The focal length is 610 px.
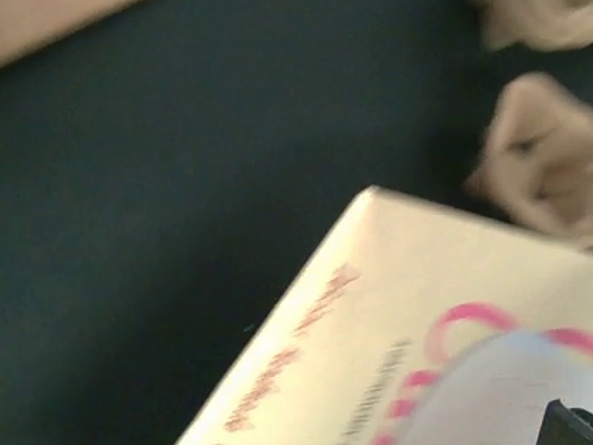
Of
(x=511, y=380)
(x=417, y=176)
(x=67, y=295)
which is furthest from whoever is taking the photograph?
(x=417, y=176)

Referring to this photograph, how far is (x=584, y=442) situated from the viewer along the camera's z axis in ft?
0.271

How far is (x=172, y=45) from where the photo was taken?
35.8 cm

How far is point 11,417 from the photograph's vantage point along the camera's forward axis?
0.271 meters

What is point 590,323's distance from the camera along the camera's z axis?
228 mm

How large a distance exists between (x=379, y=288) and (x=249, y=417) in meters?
0.077

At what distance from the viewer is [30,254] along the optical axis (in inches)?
11.54

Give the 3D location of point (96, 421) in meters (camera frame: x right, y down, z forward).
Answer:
(-0.097, 0.096, 0.287)

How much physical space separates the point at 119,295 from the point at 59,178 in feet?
0.227

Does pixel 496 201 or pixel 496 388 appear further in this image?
pixel 496 201

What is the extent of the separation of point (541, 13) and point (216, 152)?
23.7cm

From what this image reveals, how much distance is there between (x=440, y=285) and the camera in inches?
10.03

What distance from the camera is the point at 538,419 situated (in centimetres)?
21.6

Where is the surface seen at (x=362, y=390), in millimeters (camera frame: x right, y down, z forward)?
(26, 67, 242)

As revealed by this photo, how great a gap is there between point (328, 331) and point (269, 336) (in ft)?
0.082

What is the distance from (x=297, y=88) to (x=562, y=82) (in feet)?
0.805

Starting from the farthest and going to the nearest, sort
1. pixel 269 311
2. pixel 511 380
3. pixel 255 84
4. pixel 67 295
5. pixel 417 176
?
pixel 417 176, pixel 255 84, pixel 269 311, pixel 67 295, pixel 511 380

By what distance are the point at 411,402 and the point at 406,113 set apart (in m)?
0.239

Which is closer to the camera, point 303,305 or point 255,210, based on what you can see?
point 303,305

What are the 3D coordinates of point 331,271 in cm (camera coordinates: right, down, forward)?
(1.5, 2.2, 27.1)

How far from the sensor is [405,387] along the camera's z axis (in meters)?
0.239

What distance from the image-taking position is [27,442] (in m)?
0.271

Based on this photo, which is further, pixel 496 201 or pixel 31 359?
pixel 496 201
